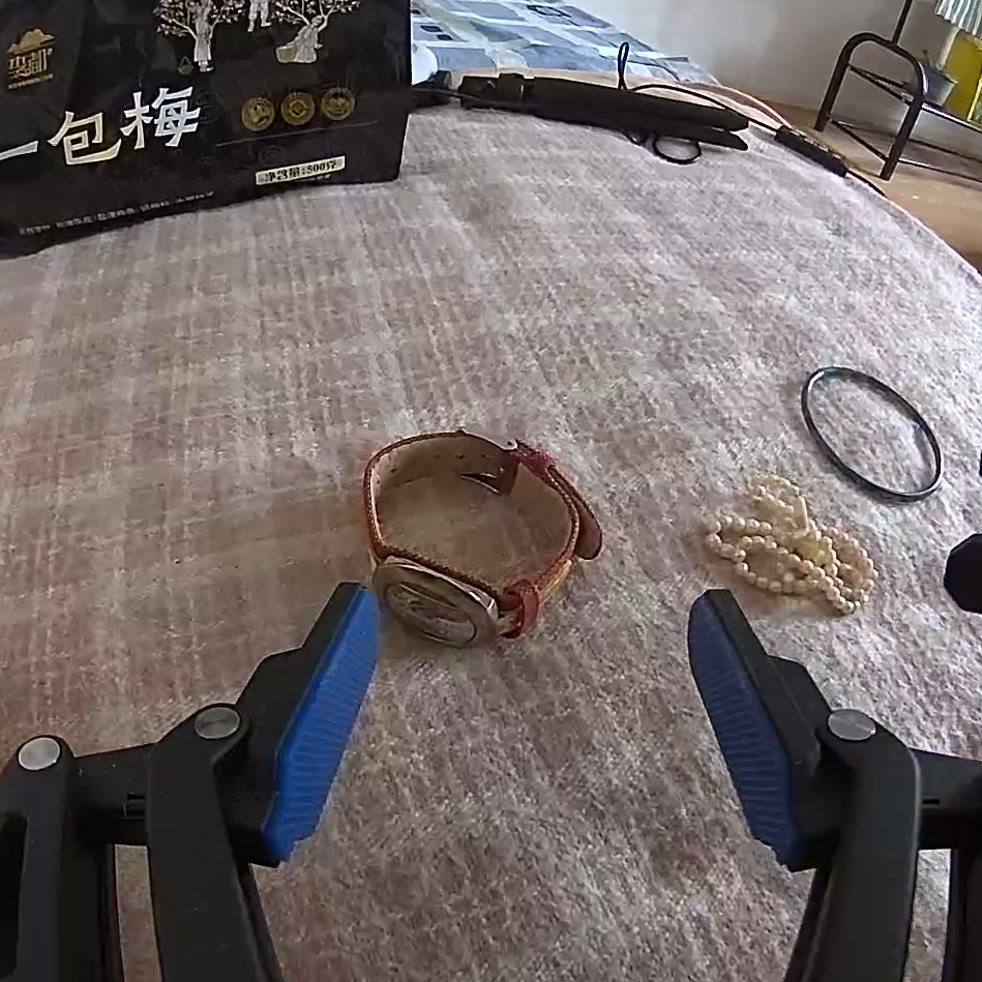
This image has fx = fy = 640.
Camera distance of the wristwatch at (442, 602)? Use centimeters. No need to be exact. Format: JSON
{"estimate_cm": 15}
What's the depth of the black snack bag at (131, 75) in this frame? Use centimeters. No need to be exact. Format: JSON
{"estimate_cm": 22}
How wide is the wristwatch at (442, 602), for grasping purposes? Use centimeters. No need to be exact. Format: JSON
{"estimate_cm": 6}
